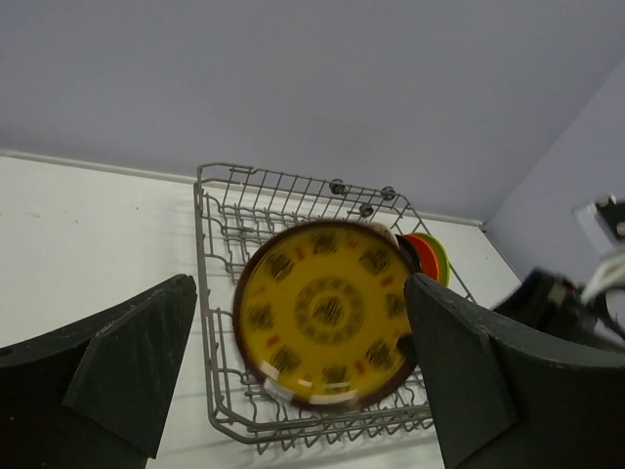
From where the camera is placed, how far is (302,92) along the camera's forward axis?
0.68m

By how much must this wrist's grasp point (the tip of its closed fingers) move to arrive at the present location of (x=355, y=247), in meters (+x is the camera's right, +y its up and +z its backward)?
(0.037, 0.010, -0.148)

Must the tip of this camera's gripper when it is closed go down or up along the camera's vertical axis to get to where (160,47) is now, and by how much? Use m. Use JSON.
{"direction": "up", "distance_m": 0.313}

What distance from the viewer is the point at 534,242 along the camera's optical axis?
37.36 inches

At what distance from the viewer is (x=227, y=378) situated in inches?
17.40

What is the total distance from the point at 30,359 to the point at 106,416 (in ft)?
0.09

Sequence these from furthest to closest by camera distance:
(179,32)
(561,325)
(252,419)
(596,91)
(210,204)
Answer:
(596,91) → (210,204) → (179,32) → (252,419) → (561,325)

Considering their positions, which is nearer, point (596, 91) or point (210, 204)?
point (210, 204)

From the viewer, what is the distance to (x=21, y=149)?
2.101ft

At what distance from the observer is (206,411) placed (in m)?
0.43

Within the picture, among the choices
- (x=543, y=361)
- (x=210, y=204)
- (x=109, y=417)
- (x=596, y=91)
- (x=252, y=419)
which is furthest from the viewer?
(x=596, y=91)

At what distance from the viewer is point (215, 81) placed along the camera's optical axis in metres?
0.64

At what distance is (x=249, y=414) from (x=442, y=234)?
0.66 meters

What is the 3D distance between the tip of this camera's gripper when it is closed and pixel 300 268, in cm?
15.2

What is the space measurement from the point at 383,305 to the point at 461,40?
1.918ft

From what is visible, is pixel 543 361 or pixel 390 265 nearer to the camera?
pixel 543 361

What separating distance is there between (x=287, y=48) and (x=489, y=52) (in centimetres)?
37.5

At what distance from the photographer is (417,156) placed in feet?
2.73

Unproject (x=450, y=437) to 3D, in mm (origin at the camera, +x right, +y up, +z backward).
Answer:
(37, -54, -105)

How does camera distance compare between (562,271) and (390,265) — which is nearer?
(390,265)

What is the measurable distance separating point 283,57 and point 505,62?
1.382 feet

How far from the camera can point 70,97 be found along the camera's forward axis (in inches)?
23.91

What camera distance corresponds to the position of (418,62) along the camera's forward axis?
0.68 m

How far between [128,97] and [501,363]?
2.300 feet

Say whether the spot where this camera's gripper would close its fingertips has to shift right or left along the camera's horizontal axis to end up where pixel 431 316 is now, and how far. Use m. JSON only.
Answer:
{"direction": "right", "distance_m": 0.043}

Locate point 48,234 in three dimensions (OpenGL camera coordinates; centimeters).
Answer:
(-36.9, 0.9, -52.2)

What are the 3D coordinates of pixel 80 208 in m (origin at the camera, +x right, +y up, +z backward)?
(-0.358, 0.048, -0.577)
